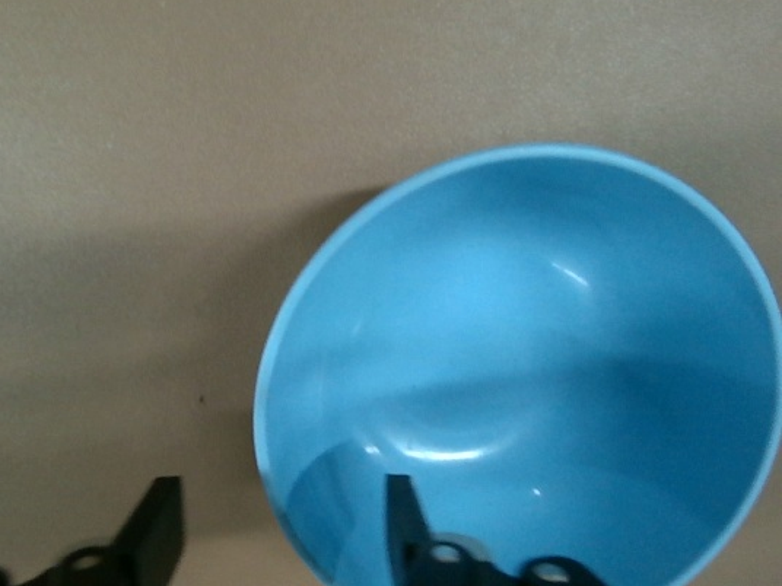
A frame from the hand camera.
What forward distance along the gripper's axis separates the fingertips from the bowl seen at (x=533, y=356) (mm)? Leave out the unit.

23

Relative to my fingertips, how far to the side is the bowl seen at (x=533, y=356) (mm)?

80 to the right

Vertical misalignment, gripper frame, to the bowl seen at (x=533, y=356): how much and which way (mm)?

39 up

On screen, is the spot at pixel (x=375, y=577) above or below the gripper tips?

below

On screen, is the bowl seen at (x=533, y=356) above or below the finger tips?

above

